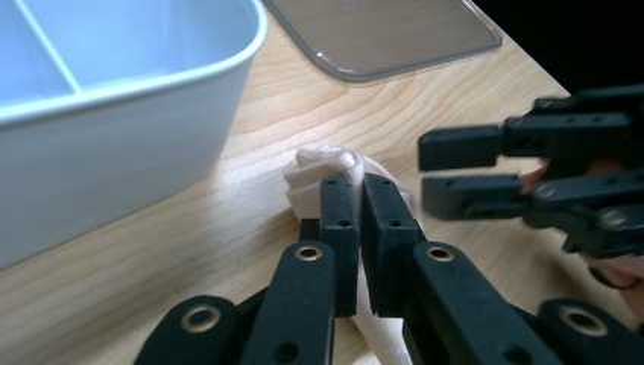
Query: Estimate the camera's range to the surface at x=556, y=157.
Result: That's 16.5 centimeters.
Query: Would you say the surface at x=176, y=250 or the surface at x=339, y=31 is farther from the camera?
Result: It would be the surface at x=339, y=31.
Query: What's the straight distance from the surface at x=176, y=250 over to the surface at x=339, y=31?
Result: Around 21.8 centimeters, point to point.
